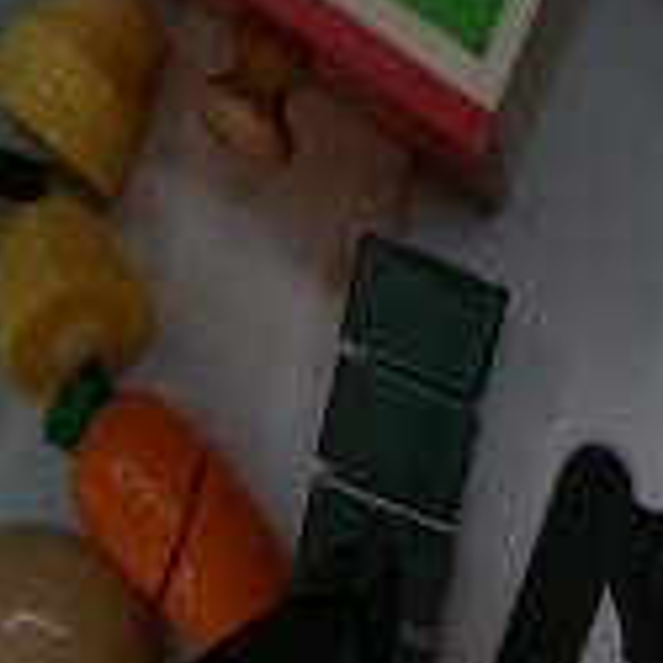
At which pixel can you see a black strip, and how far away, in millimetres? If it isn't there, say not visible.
(554, 623), 232 millimetres
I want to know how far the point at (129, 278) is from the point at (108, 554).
Roughly 58 millimetres
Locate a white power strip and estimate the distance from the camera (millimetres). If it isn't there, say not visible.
not visible
